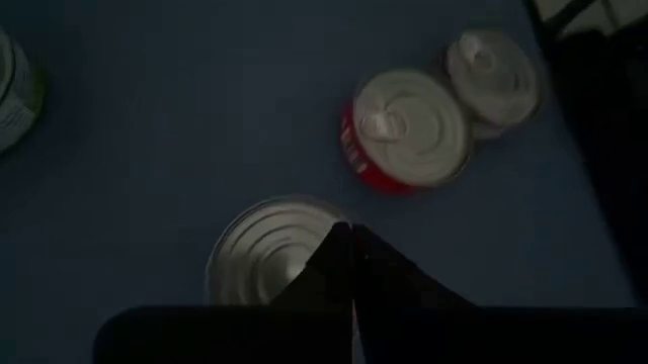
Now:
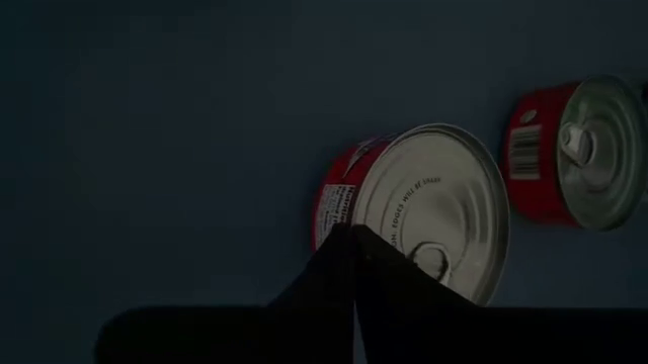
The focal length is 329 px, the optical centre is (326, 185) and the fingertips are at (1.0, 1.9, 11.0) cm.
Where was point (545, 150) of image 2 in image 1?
[357, 146]
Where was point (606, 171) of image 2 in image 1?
[431, 131]
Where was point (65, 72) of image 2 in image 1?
out of view
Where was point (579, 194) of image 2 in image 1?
[409, 161]
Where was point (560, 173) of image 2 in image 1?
[378, 159]
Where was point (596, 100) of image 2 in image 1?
[390, 85]
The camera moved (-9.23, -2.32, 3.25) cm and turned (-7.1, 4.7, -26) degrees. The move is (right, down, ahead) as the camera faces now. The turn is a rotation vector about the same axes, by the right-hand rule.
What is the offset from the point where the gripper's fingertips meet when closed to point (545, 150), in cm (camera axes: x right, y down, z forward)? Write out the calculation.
Match in image 1: (357, 146)
Lens distortion: small
Corrected for the turn = (357, 146) rotated by (7.1, -4.7, 26) degrees = (354, 118)
Parallax in x = 354 - 545 = -191 px
Pixels from centre = 354 - 326 = 28 px
Depth = (focal length * move right - pixels from centre * move ahead) / parallax = (329 * (-9.23) - 28 * 3.25) / (-191) = (-3036.67 - 91) / (-191) = -3127.67 / (-191) = 16.4 cm
Right of the camera = (x - centre x) * depth / focal length = (545 - 326) * 16.4 / 329 = 10.9 cm
Down from the camera = (y - centre y) * depth / focal length = (150 - 185) * 16.4 / 329 = -1.7 cm
From the fingertips = (right, down, depth) - fingertips = (10.9, -1.7, 16.4) - (1.0, 1.9, 11.0) = (9.9, -3.6, 5.4) cm
Would the fingertips close on that exact spot? no
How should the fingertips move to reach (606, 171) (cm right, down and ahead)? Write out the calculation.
Match in image 1: (431, 131)
Lens distortion: small
Corrected for the turn = (431, 131) rotated by (7.1, -4.7, 26) degrees = (426, 137)
Parallax in x = 426 - 606 = -180 px
Pixels from centre = 426 - 326 = 100 px
Depth = (focal length * move right - pixels from centre * move ahead) / parallax = (329 * (-9.23) - 100 * 3.25) / (-180) = (-3036.67 - 325) / (-180) = -3361.67 / (-180) = 18.7 cm
Right of the camera ≈ 16.2 cm
Down from the camera ≈ -0.8 cm
From the fingertips = (right, down, depth) - fingertips = (16.2, -0.8, 18.7) - (1.0, 1.9, 11.0) = (15.2, -2.7, 7.7) cm
Would the fingertips close on that exact spot? no
